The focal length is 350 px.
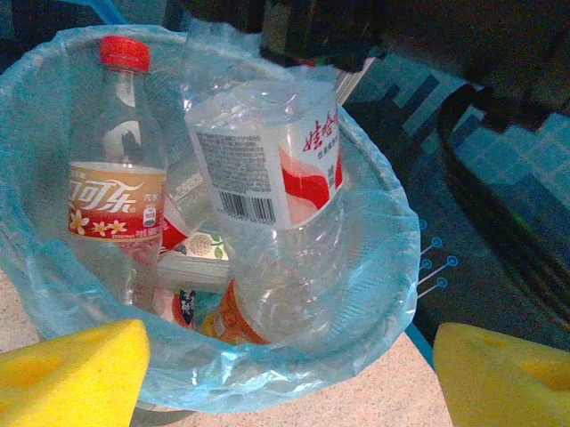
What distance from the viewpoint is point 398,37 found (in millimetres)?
83

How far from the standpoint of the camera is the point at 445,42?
0.076 meters

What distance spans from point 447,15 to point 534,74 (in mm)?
21

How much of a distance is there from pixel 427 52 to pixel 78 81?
0.215m

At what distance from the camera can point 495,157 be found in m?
0.469

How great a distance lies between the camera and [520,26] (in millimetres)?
65

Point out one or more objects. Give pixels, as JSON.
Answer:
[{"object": "clear bottle", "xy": [278, 178]}]

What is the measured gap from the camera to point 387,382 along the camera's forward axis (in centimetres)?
50.4

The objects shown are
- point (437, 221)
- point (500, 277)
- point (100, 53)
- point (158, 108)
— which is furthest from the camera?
point (437, 221)

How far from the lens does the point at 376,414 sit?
46.5 centimetres

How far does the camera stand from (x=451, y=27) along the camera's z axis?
0.239ft

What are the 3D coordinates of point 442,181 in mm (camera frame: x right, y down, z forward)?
(240, -49, 528)

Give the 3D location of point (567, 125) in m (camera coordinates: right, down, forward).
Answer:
(0.336, -0.103, 0.407)

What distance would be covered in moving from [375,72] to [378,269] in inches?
17.50

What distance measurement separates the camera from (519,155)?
0.448m

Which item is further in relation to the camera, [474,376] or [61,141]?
[61,141]

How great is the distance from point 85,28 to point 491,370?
268mm

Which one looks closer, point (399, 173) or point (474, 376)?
point (474, 376)
